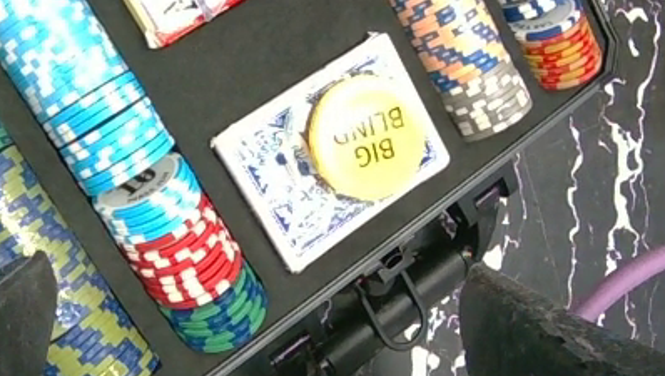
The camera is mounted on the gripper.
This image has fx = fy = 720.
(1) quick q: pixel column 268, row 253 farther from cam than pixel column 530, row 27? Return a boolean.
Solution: false
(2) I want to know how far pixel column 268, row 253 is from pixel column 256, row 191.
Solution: 0.028 metres
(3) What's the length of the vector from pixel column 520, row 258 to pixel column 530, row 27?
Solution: 0.136 metres
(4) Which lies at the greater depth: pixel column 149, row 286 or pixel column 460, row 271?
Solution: pixel column 460, row 271
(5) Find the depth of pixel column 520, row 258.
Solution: 0.421 metres
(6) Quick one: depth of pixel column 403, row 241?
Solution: 0.327 metres
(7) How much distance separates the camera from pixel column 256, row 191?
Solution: 0.290 metres
